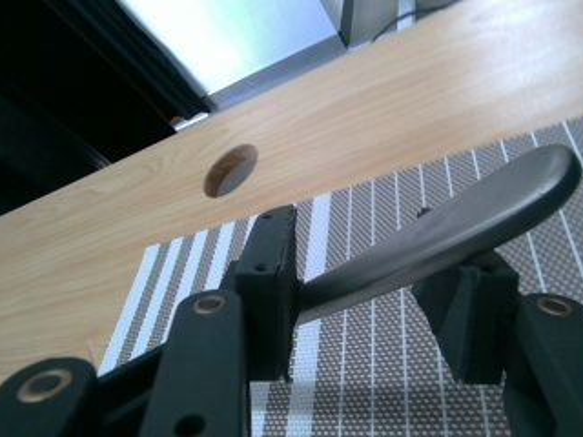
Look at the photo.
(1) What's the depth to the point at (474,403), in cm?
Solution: Roughly 11.9 cm.
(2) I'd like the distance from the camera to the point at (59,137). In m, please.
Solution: Approximately 1.459 m.
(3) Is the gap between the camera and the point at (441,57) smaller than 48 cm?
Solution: Yes.
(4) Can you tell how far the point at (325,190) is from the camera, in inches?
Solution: Close to 8.5 in.
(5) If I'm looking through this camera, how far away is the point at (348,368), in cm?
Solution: About 14.9 cm from the camera.
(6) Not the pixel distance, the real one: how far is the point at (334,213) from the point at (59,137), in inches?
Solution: Straight line: 60.5 in.
